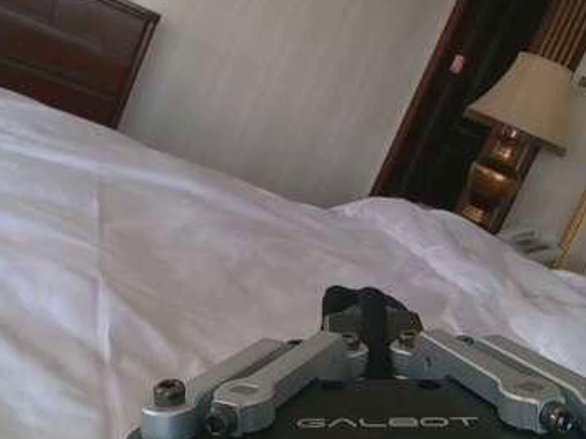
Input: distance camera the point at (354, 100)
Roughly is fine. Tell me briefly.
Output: The camera is 3.7m from the point at (354, 100).
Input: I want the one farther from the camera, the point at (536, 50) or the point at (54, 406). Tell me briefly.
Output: The point at (536, 50), it's more distant.
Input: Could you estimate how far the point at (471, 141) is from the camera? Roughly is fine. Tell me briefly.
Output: The point at (471, 141) sits about 3.8m away.
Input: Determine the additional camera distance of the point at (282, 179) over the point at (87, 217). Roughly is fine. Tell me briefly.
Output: 2.8m more distance.
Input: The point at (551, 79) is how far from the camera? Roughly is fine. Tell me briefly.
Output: Approximately 2.4m.
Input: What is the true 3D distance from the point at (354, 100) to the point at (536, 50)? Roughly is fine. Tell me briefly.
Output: Looks like 1.1m.
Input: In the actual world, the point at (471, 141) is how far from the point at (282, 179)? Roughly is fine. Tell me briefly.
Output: 1.1m
